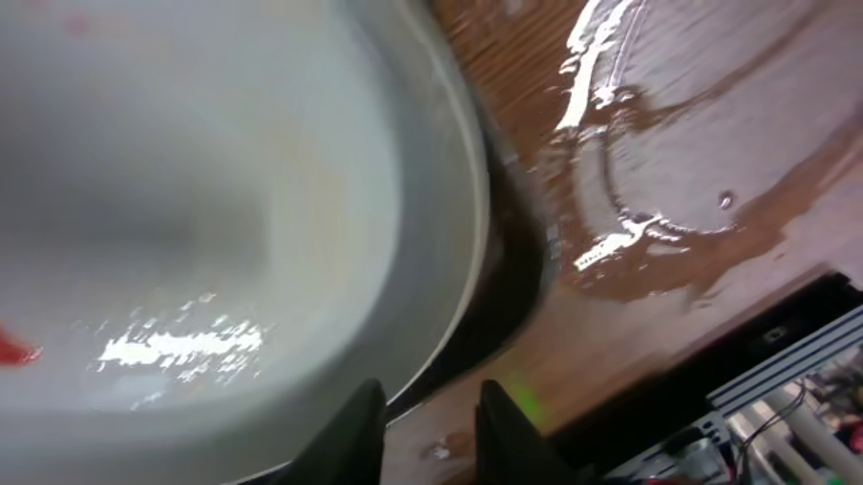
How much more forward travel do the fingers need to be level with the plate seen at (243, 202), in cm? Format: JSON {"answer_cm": 3.9}
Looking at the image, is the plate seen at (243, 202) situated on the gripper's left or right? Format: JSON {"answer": "left"}
